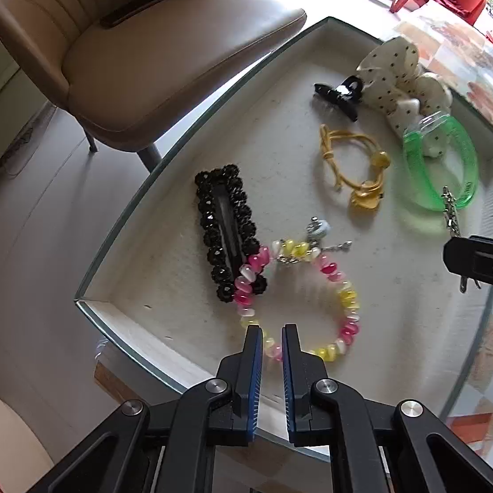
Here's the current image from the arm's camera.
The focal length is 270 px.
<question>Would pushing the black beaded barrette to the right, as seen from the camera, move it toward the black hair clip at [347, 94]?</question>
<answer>yes</answer>
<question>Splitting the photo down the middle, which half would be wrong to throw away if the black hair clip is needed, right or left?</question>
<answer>right</answer>
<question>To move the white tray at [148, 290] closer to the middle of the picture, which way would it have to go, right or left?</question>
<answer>right</answer>
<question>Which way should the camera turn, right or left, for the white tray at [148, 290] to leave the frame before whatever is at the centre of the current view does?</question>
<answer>right</answer>
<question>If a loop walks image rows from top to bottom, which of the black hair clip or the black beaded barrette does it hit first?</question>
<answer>the black hair clip</answer>
